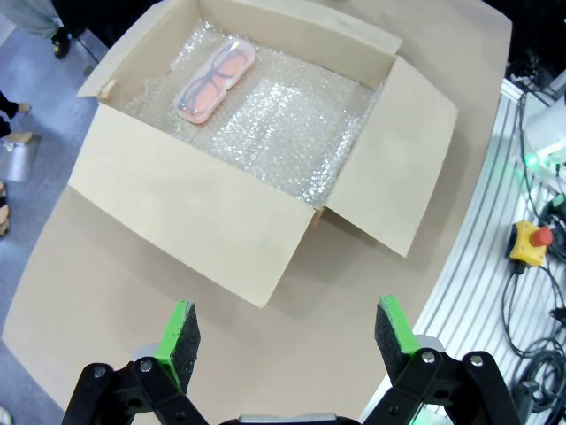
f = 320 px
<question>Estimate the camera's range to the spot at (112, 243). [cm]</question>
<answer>~44.3 cm.</answer>
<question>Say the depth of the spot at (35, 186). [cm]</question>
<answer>~146.6 cm.</answer>
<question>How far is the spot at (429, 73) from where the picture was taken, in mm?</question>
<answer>~501 mm.</answer>
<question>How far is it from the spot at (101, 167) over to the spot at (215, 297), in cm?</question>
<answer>~23.8 cm.</answer>
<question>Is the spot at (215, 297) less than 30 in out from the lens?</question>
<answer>Yes.</answer>
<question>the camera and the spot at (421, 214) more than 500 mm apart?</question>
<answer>No.</answer>
